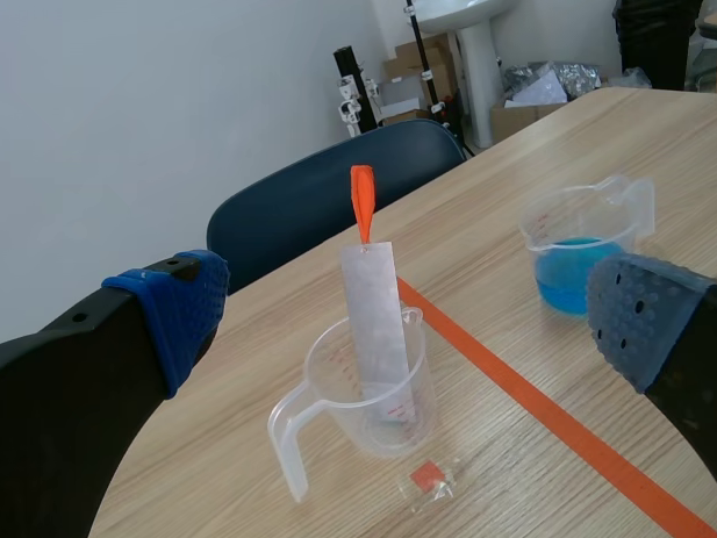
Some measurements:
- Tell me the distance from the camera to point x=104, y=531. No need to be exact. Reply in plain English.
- The depth of point x=104, y=531 is 384 millimetres.
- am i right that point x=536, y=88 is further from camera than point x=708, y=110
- yes
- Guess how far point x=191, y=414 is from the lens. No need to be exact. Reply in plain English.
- As far as I can tell, point x=191, y=414 is 465 millimetres from the camera.
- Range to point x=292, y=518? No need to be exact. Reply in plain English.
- Point x=292, y=518 has a depth from the camera of 338 millimetres.
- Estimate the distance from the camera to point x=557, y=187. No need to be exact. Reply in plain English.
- In this image, the depth of point x=557, y=187 is roughly 576 millimetres.
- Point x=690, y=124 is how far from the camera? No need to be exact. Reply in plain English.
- Along the camera's viewing axis, point x=690, y=124 is 593 millimetres out.
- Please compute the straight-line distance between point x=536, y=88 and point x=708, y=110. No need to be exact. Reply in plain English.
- The real-world distance between point x=536, y=88 and point x=708, y=110 is approximately 1638 millimetres.
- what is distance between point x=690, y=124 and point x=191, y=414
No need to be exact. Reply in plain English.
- In the real scene, point x=690, y=124 and point x=191, y=414 are separated by 708 millimetres, point to point.
